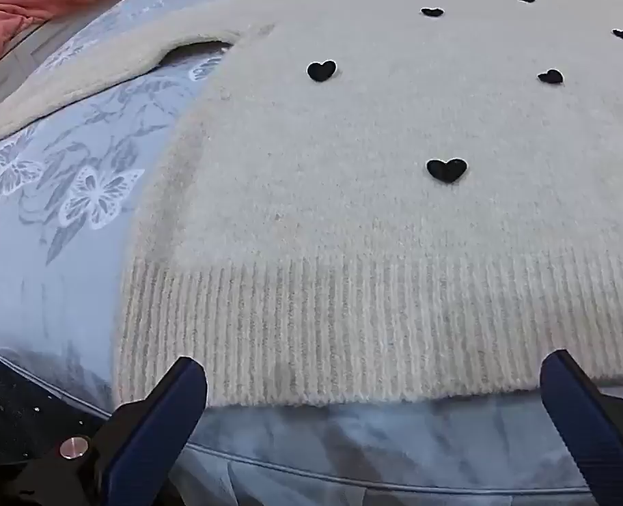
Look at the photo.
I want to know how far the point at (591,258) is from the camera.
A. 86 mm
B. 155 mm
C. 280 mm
B. 155 mm
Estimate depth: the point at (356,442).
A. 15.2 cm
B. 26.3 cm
A. 15.2 cm
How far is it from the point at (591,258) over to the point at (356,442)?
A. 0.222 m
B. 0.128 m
B. 0.128 m
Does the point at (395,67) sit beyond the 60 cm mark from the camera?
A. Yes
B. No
B. No
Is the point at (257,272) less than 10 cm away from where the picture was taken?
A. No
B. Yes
A. No
